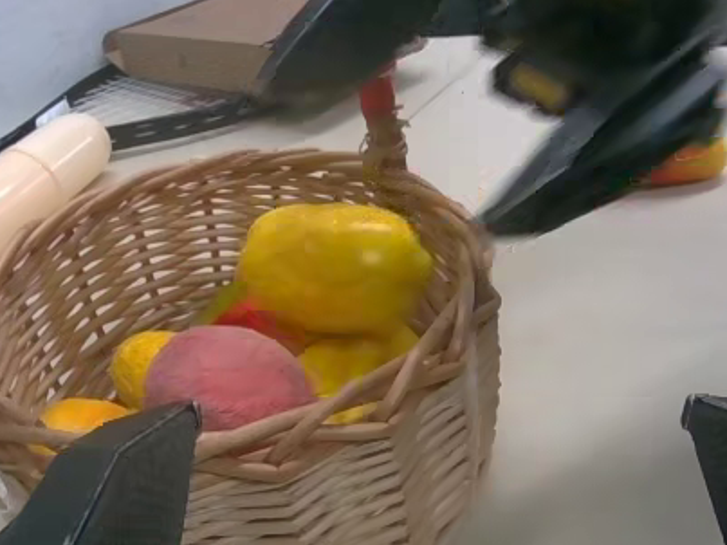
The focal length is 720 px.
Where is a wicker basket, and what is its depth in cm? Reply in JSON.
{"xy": [316, 520], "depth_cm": 20.9}
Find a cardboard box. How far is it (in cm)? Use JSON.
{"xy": [192, 51], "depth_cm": 71.9}
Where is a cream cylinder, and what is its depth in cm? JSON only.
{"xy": [24, 186], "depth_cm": 51.7}
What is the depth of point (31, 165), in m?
0.532
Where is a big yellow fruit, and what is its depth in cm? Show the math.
Location: (332, 267)
Edge pixels: (241, 257), (426, 279)
Apparent size = sqrt((426 - 241)^2 + (279 - 257)^2) = 186 px
Real size ≈ 7.9 cm
Depth = focal length * real size / apparent size = 720 * 7.9 / 186 = 30.6 cm
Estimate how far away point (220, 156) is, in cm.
33.1
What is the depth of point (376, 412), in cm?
19.2
